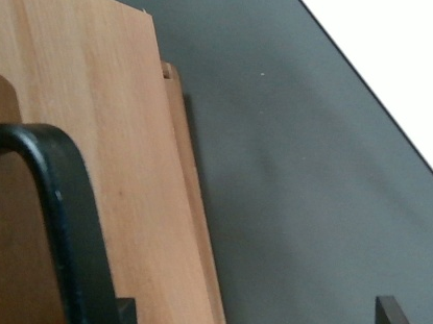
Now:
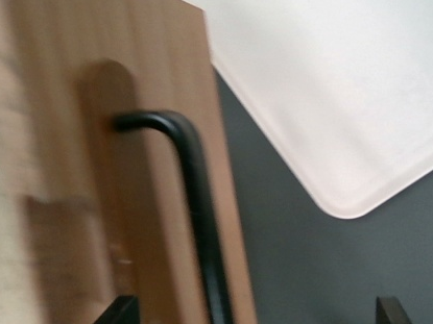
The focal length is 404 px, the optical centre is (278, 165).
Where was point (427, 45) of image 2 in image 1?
out of view
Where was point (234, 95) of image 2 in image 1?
[376, 105]
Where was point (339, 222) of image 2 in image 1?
out of view
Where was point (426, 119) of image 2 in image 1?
out of view
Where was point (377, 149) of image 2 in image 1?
out of view
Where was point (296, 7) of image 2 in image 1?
out of view
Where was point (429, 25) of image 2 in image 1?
out of view
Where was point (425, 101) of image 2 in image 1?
out of view
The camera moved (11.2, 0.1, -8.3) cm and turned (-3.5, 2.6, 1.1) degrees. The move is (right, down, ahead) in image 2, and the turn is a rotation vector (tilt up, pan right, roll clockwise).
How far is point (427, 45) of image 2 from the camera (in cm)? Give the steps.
Match in image 1: out of view, so can't triangulate
Estimated depth: about 35.8 cm
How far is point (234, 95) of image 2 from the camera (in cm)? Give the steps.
Match in image 1: (376, 105)
Lens distortion: small
With the camera's turn undone = (376, 105) rotated by (3.5, -2.6, -1.1) degrees = (356, 79)
Parallax in x = 356 - 234 = 122 px
Pixels from centre = 356 - 278 = 78 px
Depth = (focal length * move right - pixels from centre * move ahead) / parallax = (404 * 11.2 - 78 * (-8.3)) / 122 = (4524.8 - (-647.4)) / 122 = 5172.2 / 122 = 42.4 cm
